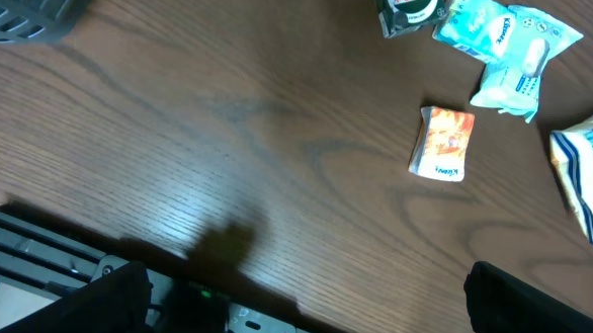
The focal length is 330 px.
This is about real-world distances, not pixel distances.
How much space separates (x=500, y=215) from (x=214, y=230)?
0.330m

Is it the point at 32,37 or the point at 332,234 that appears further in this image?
the point at 332,234

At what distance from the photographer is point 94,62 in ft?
1.037

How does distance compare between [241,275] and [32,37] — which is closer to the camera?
[32,37]

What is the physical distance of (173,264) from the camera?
0.340 meters

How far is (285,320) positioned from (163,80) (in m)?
0.281

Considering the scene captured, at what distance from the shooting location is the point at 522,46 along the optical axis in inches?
13.24

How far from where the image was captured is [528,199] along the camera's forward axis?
38.5cm

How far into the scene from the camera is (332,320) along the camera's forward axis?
36.5 centimetres

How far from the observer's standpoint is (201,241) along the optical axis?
1.119ft

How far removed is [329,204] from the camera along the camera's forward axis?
0.355m

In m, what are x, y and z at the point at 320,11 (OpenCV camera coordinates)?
(0.025, -0.161, 0.339)

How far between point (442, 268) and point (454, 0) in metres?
0.292

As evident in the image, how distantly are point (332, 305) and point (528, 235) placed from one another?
9.96 inches

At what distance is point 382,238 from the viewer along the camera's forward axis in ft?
1.197

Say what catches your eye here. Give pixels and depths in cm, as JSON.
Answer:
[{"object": "black rail", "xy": [39, 251], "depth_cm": 30.6}]

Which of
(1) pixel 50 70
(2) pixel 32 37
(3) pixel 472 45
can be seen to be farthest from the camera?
(3) pixel 472 45

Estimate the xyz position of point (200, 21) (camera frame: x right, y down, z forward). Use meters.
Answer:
(-0.094, -0.143, 0.325)
